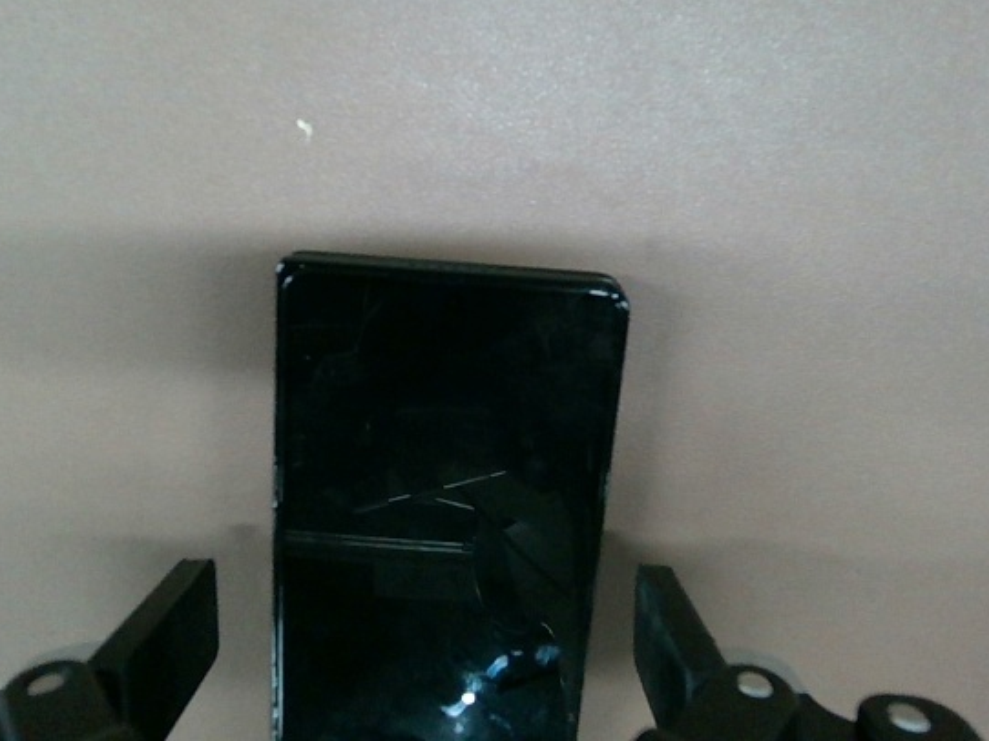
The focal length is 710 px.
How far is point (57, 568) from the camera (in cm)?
16.5
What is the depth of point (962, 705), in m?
0.165
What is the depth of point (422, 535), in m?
0.145
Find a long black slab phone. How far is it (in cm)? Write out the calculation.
Location: (449, 413)
Endpoints: (275, 496), (605, 500)
Apparent span = √((605 − 275)² + (500 − 496)²) = 330 px
Physical span ≈ 6.7 cm
Depth = focal length × physical span ÷ apparent span = 710 × 6.7 ÷ 330 = 14.4 cm
